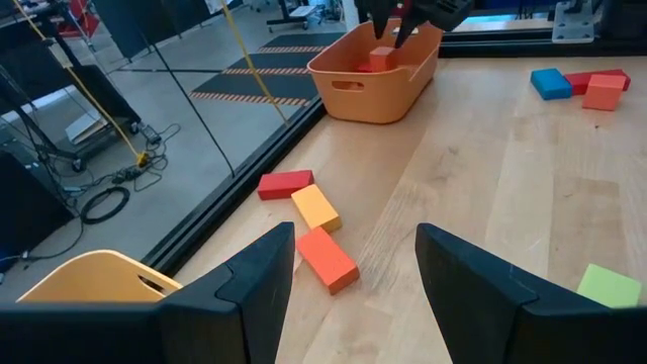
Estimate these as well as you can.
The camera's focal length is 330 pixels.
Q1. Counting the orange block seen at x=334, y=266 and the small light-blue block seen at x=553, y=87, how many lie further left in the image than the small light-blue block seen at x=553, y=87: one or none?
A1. one

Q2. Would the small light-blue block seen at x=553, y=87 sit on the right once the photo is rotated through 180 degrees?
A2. no

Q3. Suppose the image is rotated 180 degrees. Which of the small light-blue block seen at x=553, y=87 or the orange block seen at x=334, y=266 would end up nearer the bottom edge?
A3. the small light-blue block

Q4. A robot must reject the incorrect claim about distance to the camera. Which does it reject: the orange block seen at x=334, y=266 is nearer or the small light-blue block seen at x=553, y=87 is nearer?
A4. the small light-blue block is nearer

